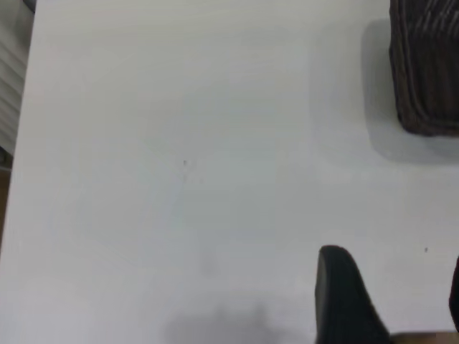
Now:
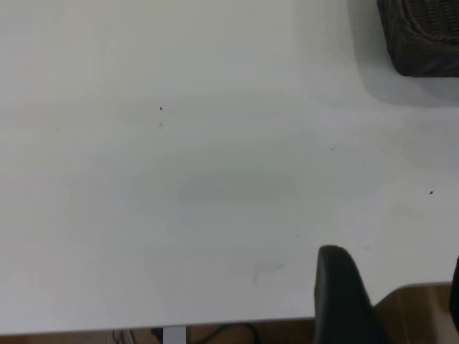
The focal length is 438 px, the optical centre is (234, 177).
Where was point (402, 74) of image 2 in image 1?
[409, 132]
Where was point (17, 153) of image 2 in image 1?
[58, 208]
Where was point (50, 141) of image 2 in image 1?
[86, 196]
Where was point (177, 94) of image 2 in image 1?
[199, 150]
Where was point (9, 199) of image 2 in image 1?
[53, 251]
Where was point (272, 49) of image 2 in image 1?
[287, 105]
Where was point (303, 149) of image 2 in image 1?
[312, 206]
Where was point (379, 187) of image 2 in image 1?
[381, 245]
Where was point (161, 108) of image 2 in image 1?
[184, 164]
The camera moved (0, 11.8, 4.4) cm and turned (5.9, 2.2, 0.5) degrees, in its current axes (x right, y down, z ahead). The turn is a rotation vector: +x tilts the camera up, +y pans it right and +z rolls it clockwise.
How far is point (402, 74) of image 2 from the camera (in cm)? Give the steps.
Match in image 1: (409, 132)
Lens distortion: small
With the camera's turn undone = (409, 132) rotated by (-5.9, -2.2, -0.5) degrees = (389, 176)
Parallax in y = 176 - 74 = 102 px
Pixels from centre = 176 - 177 = -1 px
Depth = (focal length × move down - pixels from centre × move ahead) / parallax = (438 × 11.8 - (-1) × 4.4) / 102 = (5168.4 - (-4.4)) / 102 = 5172.8 / 102 = 50.7 cm
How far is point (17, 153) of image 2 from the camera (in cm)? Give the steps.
Match in image 1: (58, 208)
Lens distortion: small
With the camera's turn undone = (58, 208) rotated by (-5.9, -2.2, -0.5) degrees = (36, 256)
Parallax in y = 256 - 153 = 103 px
Pixels from centre = 256 - 177 = 79 px
Depth = (focal length × move down - pixels from centre × move ahead) / parallax = (438 × 11.8 - 79 × 4.4) / 103 = (5168.4 - 347.6) / 103 = 4820.8 / 103 = 46.8 cm
